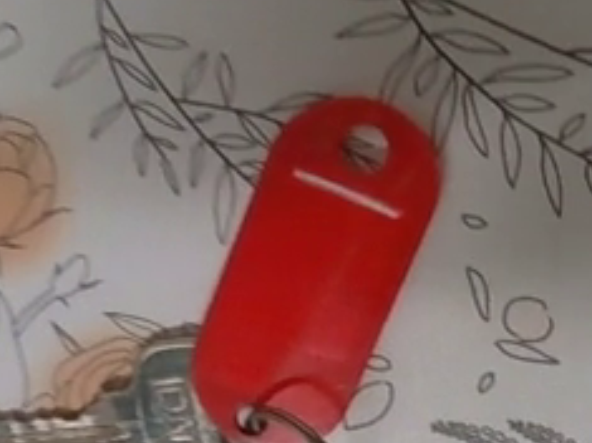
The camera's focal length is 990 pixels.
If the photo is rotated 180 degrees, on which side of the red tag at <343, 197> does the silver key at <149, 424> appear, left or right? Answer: right
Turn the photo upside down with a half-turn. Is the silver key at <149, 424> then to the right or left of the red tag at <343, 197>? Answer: right
